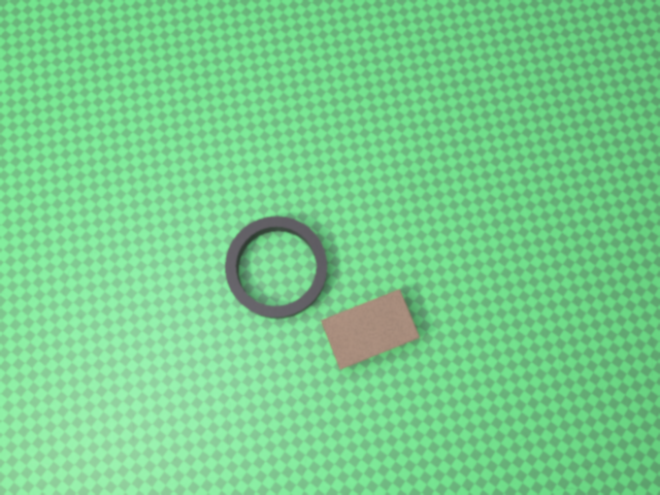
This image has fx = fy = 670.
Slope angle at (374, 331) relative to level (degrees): 0
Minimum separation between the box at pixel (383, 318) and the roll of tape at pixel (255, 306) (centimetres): 1.9
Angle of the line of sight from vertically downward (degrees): 10
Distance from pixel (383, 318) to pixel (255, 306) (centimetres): 12.0
